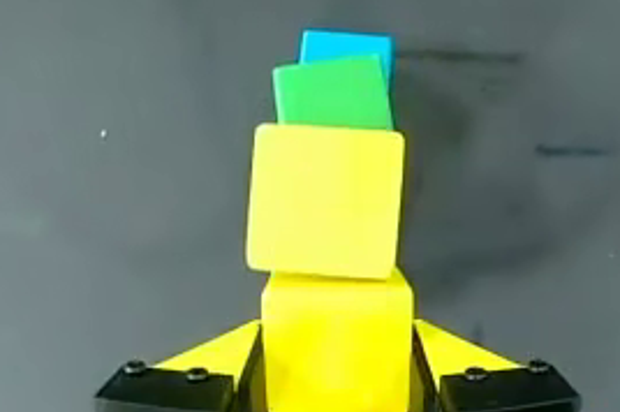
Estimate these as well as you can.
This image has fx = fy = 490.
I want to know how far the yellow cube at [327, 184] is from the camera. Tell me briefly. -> Its depth is about 4 inches.
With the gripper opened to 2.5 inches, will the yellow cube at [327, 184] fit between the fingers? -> yep
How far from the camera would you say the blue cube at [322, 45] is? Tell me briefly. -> 6 inches.
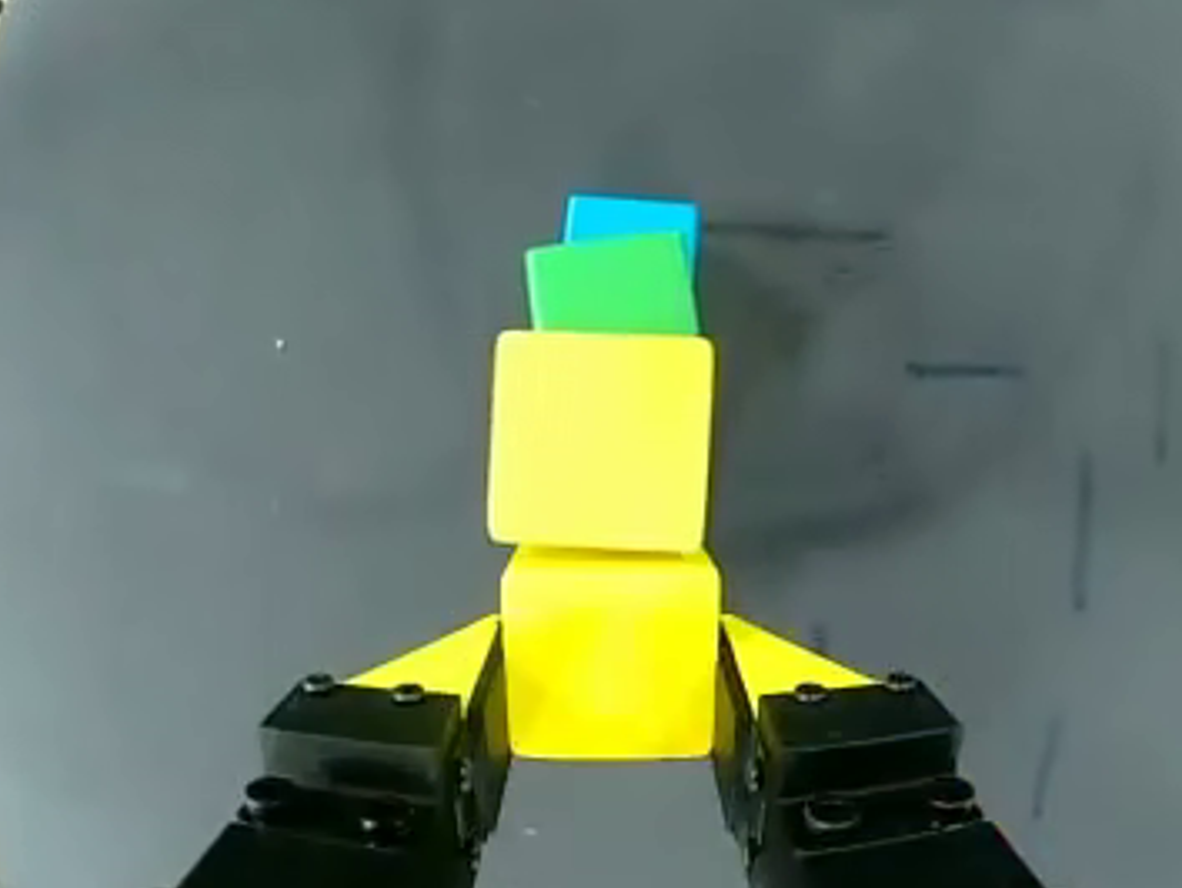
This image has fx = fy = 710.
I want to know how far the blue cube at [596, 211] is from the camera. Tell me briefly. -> Its depth is about 6 inches.
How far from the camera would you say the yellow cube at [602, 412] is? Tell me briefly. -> 4 inches.
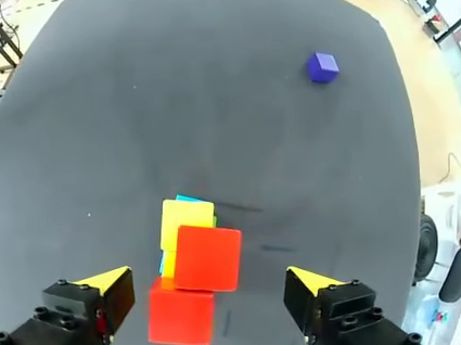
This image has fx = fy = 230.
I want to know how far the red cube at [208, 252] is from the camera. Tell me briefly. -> Its depth is about 4 inches.
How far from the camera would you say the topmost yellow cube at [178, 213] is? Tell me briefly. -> 5 inches.
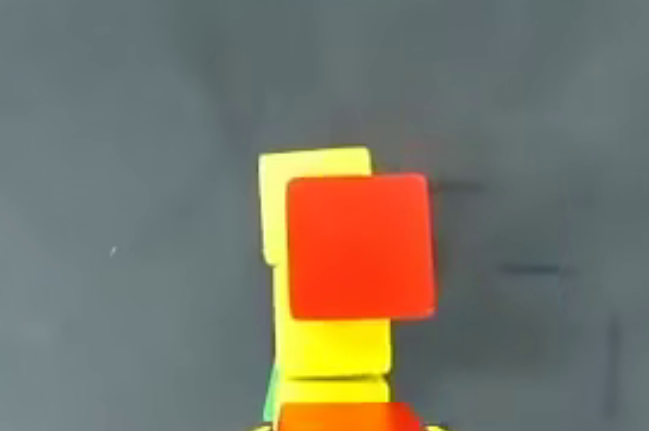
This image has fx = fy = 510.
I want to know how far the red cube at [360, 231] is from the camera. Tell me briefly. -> Its depth is about 4 inches.
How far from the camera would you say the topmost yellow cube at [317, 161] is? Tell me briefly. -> 5 inches.
